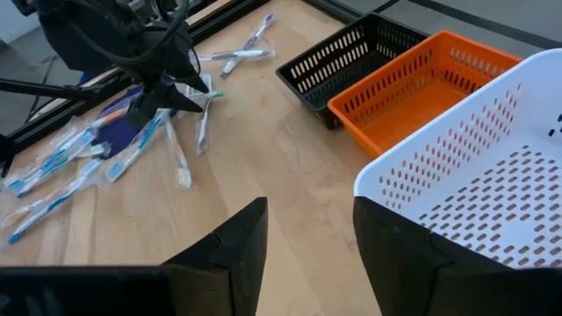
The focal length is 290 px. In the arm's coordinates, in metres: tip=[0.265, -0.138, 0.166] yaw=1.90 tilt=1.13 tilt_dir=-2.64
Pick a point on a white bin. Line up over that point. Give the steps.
White bin: at (492, 167)
Where the gripper would land: below the image
Error right in the image ≈ 0.134 m
Error up in the image ≈ 0.107 m
Image right, in the arm's axes = (cos(yaw), sin(yaw)) = (cos(1.90), sin(1.90)) = (-0.323, 0.946)
Image up, in the arm's axes = (-sin(yaw), cos(yaw)) = (-0.946, -0.323)
Move = error right * image right + error up * image up = 0.134 * (-0.323, 0.946) + 0.107 * (-0.946, -0.323) = (-0.145, 0.092) m
Target = tip + move = (0.265, -0.138) + (-0.145, 0.092) = (0.120, -0.046) m
Length of the move = sqrt((-0.145)^2 + 0.092^2) = 0.172 m
Lined up before the move (within 0.02 m)? 0.172 >= 0.02, so no
